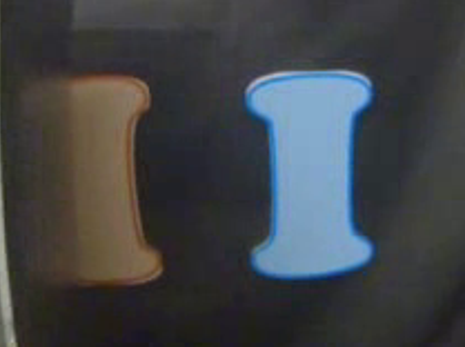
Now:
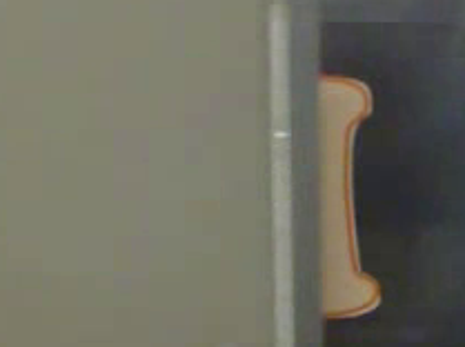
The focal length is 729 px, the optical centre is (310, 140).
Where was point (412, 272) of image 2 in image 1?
[187, 246]
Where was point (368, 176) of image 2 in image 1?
[148, 162]
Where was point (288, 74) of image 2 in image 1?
[6, 81]
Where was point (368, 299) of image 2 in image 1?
[151, 268]
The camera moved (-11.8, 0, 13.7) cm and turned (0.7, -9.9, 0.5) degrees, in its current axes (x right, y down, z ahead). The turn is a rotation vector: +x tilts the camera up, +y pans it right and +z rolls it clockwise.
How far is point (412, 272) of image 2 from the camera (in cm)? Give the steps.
Same point in image 1: (187, 246)
Lens distortion: too large to triangulate
Estimated depth ≈ 86.6 cm
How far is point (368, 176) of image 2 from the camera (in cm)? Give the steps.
Same point in image 1: (148, 162)
Lens distortion: too large to triangulate
Estimated depth ≈ 85.7 cm
